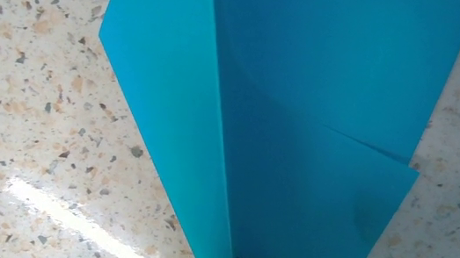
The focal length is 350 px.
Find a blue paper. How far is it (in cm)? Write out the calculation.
Location: (281, 65)
Edge pixels: (109, 5), (423, 128)
Span in pixels = sqrt((423 - 109)^2 + (128 - 5)^2) = 337 px
True span ≈ 10.0 cm
Depth = focal length * true span / span in pixels = 350 * 10.0 / 337 = 10.4 cm
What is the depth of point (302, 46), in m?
0.099
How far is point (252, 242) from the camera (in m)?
0.104
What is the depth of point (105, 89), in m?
0.104
